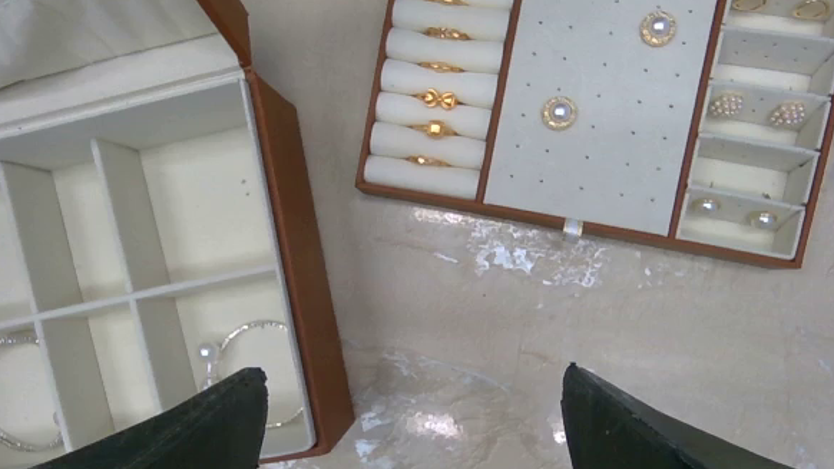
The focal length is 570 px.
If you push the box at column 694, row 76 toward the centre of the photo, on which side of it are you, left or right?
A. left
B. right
B
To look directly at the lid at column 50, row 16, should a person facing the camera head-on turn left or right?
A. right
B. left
A
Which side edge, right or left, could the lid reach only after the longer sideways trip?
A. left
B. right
B
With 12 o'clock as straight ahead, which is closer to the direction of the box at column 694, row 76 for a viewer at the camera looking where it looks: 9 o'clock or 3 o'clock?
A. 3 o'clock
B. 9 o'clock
A
